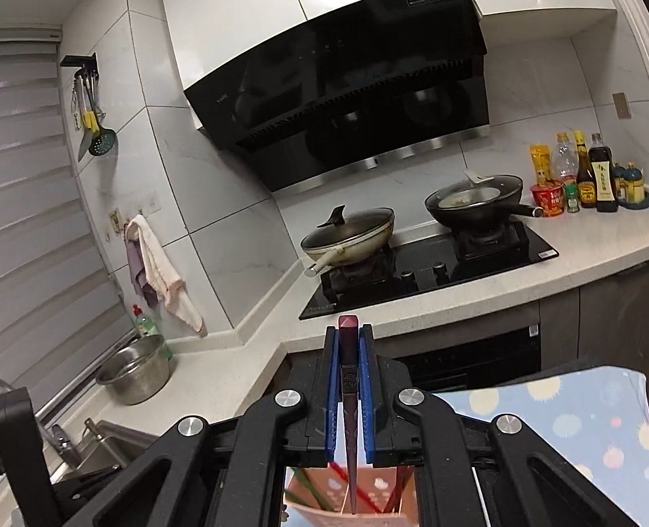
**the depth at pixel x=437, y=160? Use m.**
1.094m

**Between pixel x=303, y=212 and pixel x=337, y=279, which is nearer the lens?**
pixel x=337, y=279

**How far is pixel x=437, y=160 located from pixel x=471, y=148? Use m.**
0.144m

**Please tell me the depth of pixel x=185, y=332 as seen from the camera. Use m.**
0.946m

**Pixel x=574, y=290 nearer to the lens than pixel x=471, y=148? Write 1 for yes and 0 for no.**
1

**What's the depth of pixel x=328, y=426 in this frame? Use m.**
0.073m

